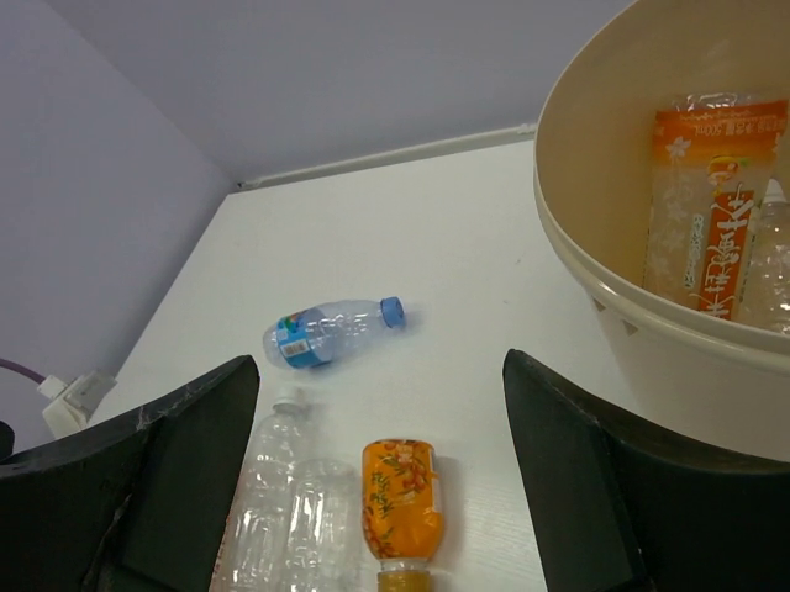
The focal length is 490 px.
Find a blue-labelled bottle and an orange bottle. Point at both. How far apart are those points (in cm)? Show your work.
Blue-labelled bottle: at (324, 333), depth: about 53.1 cm
Orange bottle: at (401, 500), depth: about 37.3 cm
Gap in the image plane: about 14.3 cm
Depth gap = 53.1 - 37.3 = 15.8 cm
Total distance = sqrt(gap in the image plane^2 + depth gap^2) = sqrt(14.3^2 + 15.8^2) = 21.3 cm
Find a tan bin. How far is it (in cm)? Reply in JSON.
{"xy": [580, 265], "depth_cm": 19.2}
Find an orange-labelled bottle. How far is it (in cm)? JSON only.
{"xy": [710, 210], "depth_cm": 26.1}
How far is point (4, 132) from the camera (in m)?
0.68
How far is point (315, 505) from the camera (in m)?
0.44
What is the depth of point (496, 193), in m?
0.59
